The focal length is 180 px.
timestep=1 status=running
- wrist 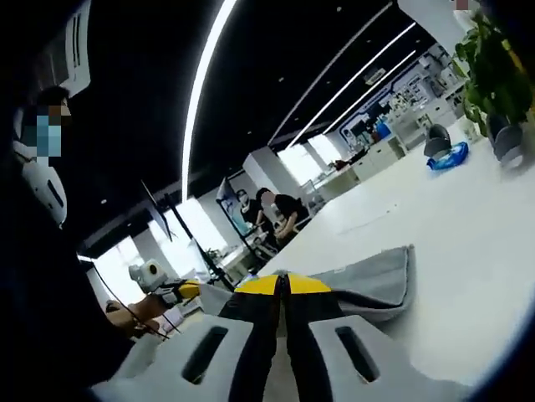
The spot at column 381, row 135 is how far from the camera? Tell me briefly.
Around 2.98 meters.
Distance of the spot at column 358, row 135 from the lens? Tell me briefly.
5.26 meters.
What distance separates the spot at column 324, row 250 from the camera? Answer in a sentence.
Its depth is about 0.60 meters.
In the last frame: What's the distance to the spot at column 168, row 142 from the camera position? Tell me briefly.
2.61 meters, roughly.
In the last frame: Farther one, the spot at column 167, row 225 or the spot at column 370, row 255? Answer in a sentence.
I'd go with the spot at column 167, row 225.
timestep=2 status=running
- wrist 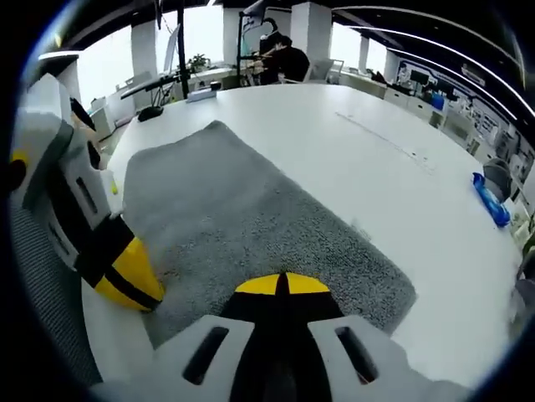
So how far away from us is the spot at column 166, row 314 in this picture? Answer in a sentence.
The depth is 0.09 meters.
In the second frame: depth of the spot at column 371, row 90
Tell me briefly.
Close to 2.23 meters.
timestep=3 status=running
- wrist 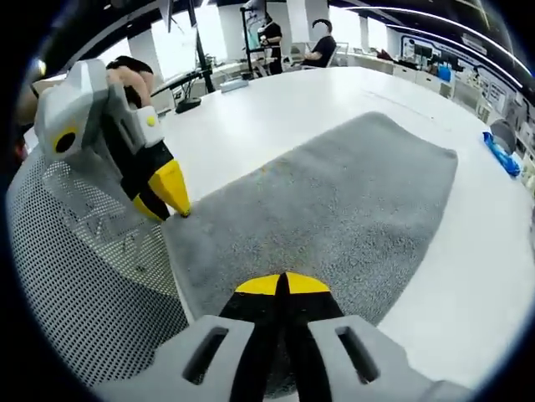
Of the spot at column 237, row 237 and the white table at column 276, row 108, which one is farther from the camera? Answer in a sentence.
The white table at column 276, row 108 is more distant.
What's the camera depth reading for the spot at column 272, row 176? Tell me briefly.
About 0.20 meters from the camera.
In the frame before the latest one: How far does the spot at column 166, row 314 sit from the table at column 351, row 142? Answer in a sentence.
The distance is about 0.35 meters.
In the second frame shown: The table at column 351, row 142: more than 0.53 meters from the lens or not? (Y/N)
N
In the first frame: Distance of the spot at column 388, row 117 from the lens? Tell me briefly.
2.62 meters.
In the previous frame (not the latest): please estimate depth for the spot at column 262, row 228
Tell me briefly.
0.14 meters.
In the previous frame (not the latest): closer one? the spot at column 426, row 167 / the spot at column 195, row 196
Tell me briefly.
The spot at column 195, row 196, it seems.
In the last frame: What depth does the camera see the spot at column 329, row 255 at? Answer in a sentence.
It's about 0.13 meters away.
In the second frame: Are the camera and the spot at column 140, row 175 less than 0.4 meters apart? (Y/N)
Y
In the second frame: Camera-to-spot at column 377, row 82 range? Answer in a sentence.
The depth is 2.43 meters.
